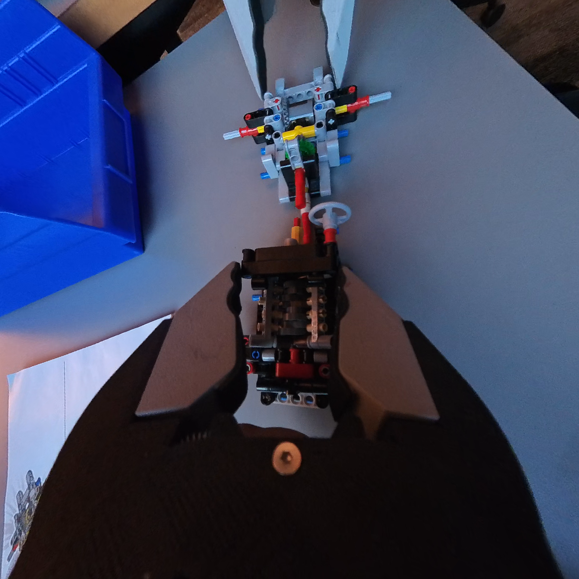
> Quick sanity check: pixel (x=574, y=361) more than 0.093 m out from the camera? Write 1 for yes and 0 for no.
1
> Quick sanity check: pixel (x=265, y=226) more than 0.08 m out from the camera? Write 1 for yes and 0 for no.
1
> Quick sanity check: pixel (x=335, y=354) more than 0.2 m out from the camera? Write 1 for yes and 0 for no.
0
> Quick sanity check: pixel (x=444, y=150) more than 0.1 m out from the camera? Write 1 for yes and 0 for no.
1
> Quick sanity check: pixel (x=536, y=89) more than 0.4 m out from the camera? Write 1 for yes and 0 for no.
0
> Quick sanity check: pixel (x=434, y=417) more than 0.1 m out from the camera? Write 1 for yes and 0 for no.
0
